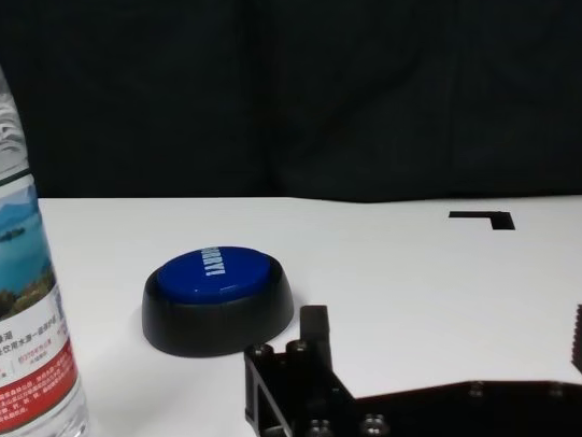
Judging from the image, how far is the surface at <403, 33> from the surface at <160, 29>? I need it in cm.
That's roughly 21 centimetres.
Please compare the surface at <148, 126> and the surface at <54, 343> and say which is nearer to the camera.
The nearer one is the surface at <54, 343>.
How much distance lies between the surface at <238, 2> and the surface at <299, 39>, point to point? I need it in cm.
Around 6 centimetres, point to point.
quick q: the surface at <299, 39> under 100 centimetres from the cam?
Yes
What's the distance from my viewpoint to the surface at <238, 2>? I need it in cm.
It's about 56 centimetres away.
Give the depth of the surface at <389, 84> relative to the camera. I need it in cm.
About 53 centimetres.
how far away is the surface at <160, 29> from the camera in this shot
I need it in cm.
It's about 56 centimetres away.
